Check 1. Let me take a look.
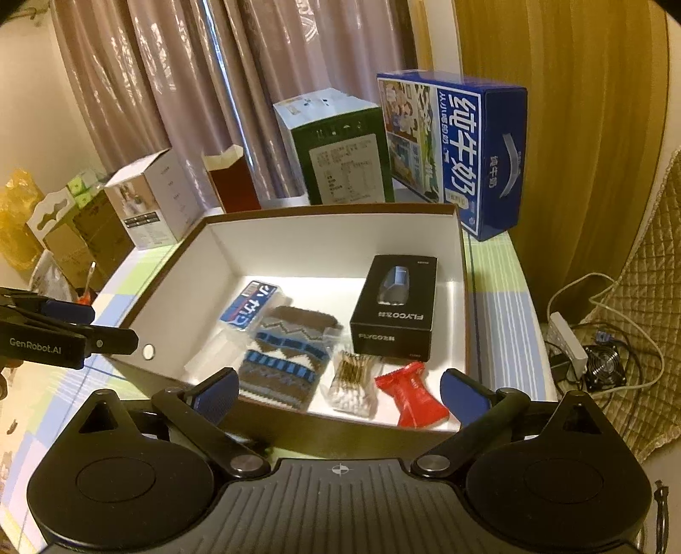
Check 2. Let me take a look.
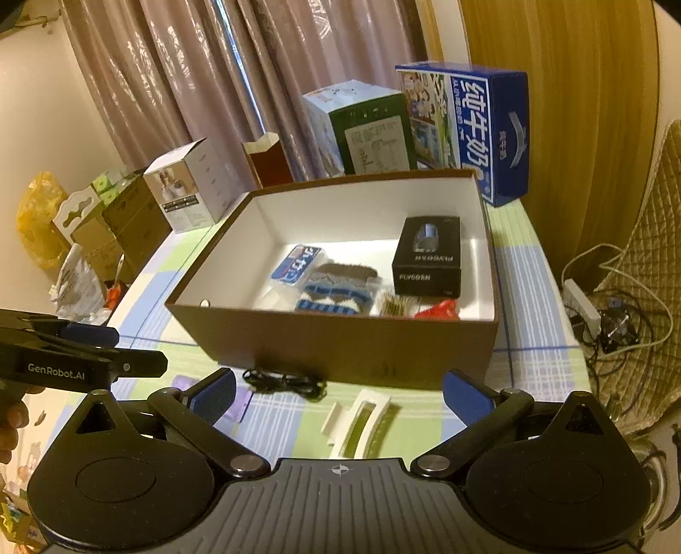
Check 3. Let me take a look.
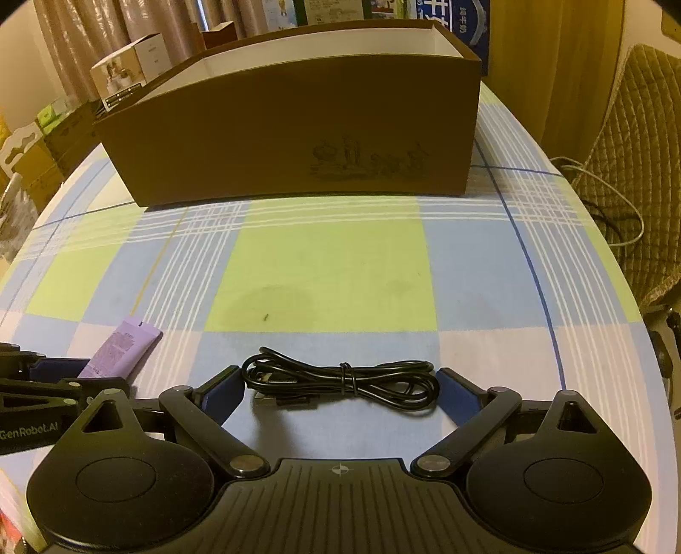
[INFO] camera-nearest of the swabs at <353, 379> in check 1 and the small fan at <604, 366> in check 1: The swabs.
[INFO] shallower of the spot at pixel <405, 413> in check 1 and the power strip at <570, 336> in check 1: The spot at pixel <405, 413> in check 1.
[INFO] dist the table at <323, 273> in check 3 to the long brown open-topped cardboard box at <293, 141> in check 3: 10.0cm.
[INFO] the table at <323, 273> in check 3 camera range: 20.2cm.
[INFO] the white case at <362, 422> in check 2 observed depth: 27.4cm.
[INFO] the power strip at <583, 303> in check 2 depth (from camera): 52.3cm.
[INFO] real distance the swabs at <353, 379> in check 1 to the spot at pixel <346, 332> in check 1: 6.6cm.
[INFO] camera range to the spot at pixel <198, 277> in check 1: 38.5cm.
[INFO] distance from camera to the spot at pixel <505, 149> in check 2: 38.3cm.
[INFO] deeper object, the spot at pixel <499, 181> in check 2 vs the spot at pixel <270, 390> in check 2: The spot at pixel <499, 181> in check 2.
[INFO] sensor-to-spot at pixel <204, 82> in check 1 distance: 94.5cm.
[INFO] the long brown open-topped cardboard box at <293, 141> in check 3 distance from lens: 21.0cm.
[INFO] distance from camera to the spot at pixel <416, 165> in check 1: 47.8cm.
